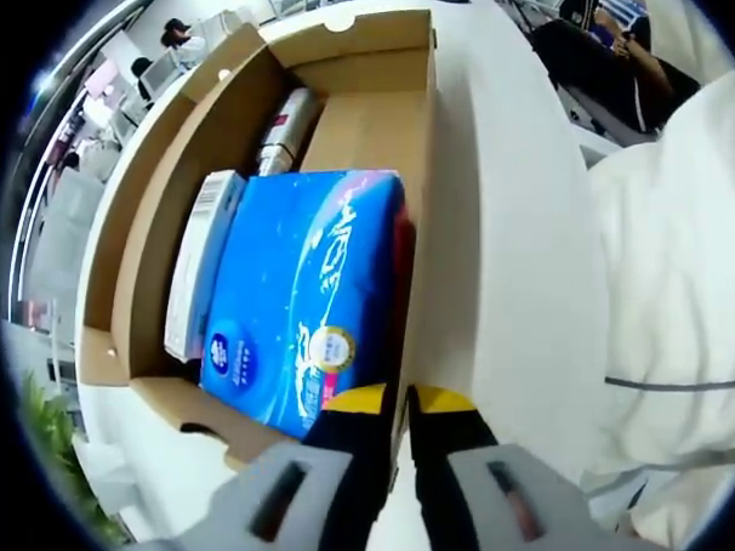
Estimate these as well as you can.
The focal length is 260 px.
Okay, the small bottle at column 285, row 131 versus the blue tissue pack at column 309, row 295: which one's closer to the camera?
Looks like the blue tissue pack.
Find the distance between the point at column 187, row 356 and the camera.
About 0.115 m from the camera.
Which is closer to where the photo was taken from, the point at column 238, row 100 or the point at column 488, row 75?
Closer: the point at column 238, row 100
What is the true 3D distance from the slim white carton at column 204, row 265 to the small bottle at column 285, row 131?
0.129 m or so.
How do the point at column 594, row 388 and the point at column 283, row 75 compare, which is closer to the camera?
It looks like the point at column 594, row 388 is nearer.
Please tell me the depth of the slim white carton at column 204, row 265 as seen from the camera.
About 0.126 m.
